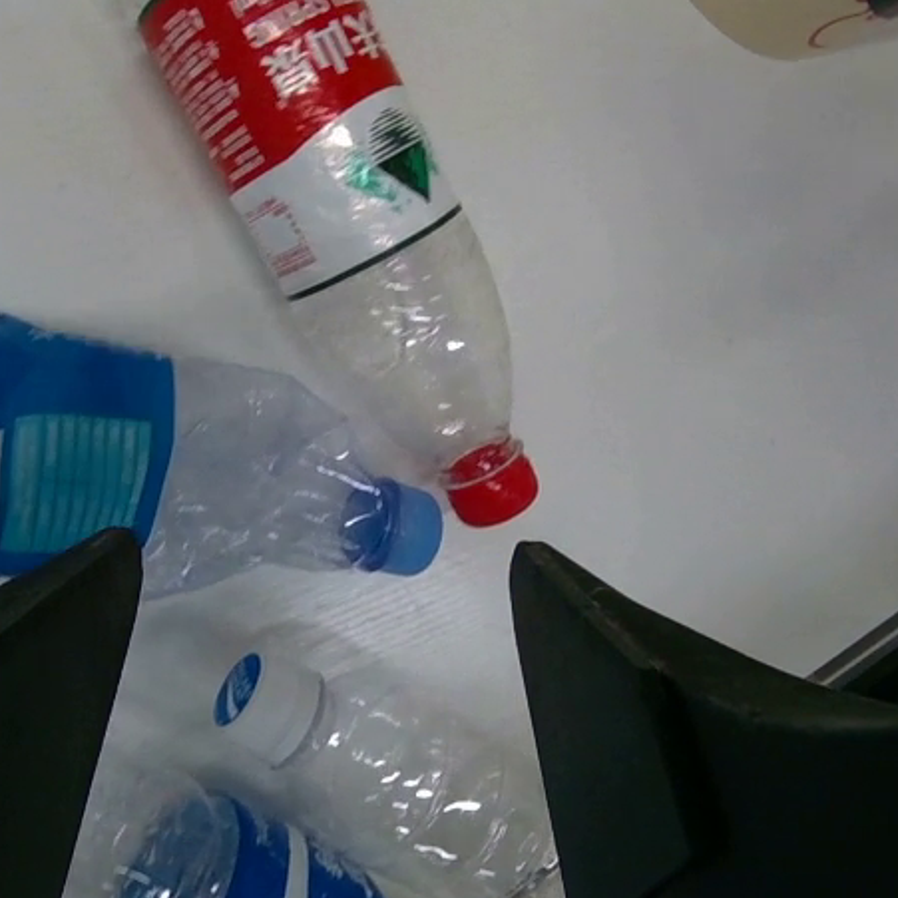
How far off is the red label from the hand's fingertips? Tell me briefly. Answer: 136 millimeters in a straight line.
How far must I translate sideways so my jaws align with the plastic bottle at (435, 807)? Tell me briefly. Answer: Roughly 39 millimeters to the right for the plastic bottle at (435, 807).
